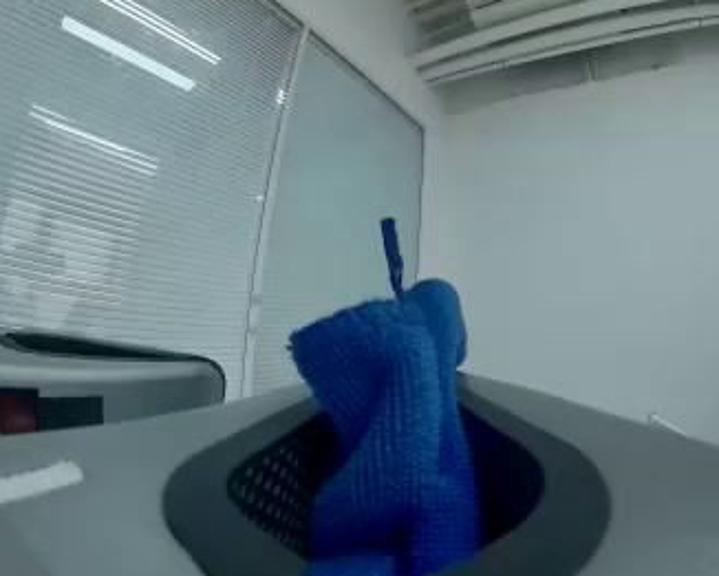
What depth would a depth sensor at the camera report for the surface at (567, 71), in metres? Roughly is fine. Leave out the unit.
1.8

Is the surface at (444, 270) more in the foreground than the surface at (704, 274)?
No

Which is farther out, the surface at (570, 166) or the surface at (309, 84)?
surface at (570, 166)

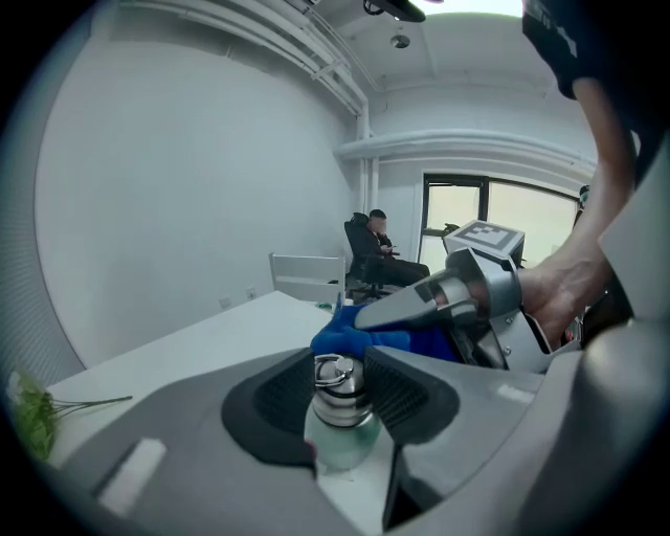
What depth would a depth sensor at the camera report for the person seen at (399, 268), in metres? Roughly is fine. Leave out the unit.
1.5

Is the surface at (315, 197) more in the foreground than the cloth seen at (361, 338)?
No

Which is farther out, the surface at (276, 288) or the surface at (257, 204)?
surface at (257, 204)

